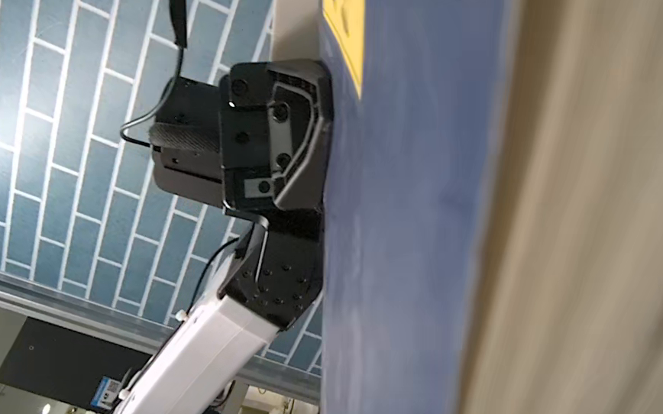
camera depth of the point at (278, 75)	214 millimetres
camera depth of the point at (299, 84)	202 millimetres
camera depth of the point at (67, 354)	948 millimetres
